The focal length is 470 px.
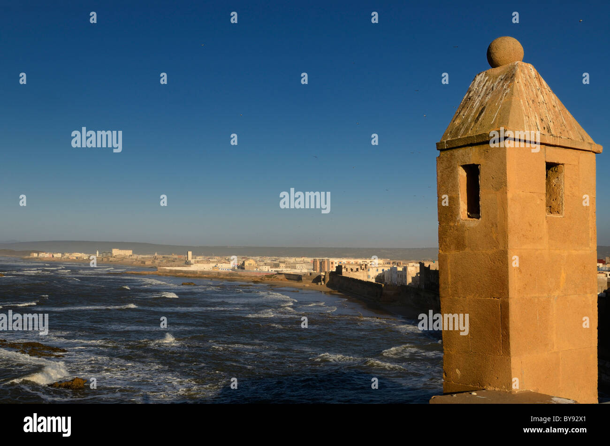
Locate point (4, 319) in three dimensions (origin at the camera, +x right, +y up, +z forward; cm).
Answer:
(-2431, -779, 3791)

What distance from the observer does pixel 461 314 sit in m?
5.52

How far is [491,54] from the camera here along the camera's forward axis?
6.12 meters

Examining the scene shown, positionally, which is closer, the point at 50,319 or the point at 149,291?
the point at 50,319

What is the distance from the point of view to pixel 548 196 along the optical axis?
19.2 feet

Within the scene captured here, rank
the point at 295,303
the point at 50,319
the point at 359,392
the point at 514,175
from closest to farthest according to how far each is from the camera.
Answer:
the point at 514,175
the point at 359,392
the point at 50,319
the point at 295,303

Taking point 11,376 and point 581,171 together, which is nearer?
point 581,171

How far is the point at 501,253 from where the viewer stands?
5105 mm

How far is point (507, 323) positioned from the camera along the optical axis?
5.05 meters

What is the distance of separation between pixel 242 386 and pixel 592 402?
15829 mm

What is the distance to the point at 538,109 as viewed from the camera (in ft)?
18.4

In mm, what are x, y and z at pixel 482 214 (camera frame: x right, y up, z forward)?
(2024, 102, 5332)

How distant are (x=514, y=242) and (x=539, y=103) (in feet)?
6.12

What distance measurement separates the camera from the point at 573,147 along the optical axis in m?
5.64

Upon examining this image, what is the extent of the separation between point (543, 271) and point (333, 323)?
35.0 m

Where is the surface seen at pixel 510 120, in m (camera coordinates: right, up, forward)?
(2.31, 1.16, 5.26)

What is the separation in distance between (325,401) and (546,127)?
49.6 ft

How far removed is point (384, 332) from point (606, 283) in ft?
48.4

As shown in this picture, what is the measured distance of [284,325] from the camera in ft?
123

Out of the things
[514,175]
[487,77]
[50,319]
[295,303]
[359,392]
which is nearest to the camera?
[514,175]

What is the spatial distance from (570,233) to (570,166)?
2.65 ft

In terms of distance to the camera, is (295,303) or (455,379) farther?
(295,303)

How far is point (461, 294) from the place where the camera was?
552 cm
